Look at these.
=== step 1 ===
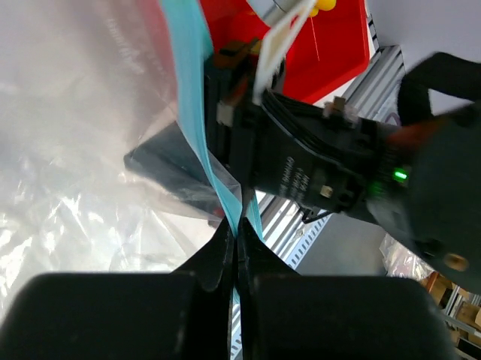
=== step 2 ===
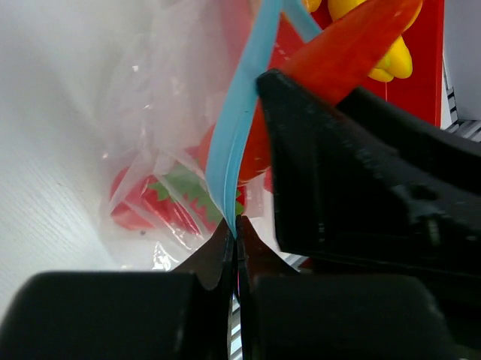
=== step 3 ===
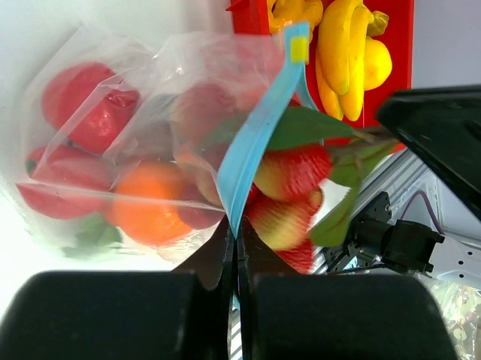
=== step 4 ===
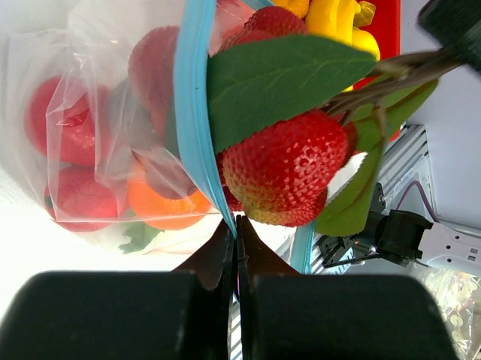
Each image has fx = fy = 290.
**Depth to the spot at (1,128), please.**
About 26 cm

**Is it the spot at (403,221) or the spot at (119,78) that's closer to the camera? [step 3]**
The spot at (119,78)

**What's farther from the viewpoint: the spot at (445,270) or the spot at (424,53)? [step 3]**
The spot at (424,53)

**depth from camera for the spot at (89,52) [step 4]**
About 28 cm

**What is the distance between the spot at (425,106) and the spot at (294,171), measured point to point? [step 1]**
About 7 cm

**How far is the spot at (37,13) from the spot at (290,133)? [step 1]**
About 24 cm

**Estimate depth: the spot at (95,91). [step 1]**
About 28 cm

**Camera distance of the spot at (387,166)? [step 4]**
About 62 cm

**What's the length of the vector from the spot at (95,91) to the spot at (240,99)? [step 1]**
About 21 cm

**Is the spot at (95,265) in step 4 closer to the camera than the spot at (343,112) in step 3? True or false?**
True

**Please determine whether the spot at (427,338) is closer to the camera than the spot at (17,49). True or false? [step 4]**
True

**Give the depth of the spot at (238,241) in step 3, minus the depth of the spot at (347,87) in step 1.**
-44 cm

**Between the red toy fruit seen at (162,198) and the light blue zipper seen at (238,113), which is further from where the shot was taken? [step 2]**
The red toy fruit

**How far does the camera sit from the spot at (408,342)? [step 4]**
About 3 cm

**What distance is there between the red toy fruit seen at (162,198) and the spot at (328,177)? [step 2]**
About 26 cm

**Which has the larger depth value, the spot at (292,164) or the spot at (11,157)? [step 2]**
The spot at (11,157)

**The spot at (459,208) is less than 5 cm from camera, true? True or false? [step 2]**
False

